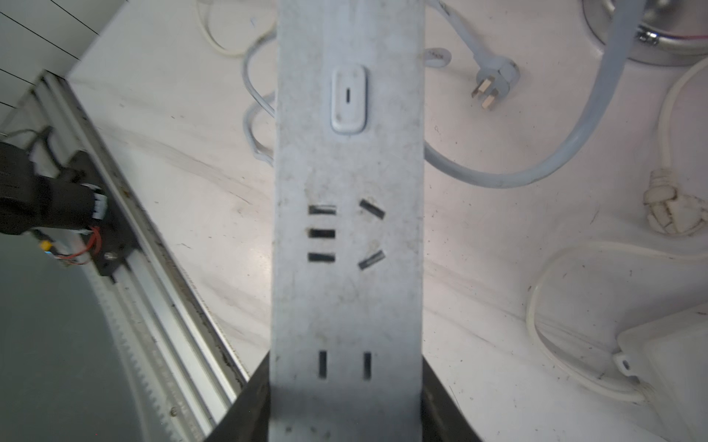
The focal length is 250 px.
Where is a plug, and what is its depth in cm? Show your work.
Location: (497, 76)
Opposite edges: (480, 67), (507, 93)
Apparent span = √((507 - 480)² + (93 - 67)²) = 37 px
Real span ≈ 4.0 cm
Depth = focal length × real span / apparent span = 250 × 4.0 / 37 = 27.0 cm
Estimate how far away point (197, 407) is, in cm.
30.1
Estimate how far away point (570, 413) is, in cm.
21.4
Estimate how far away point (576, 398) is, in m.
0.214
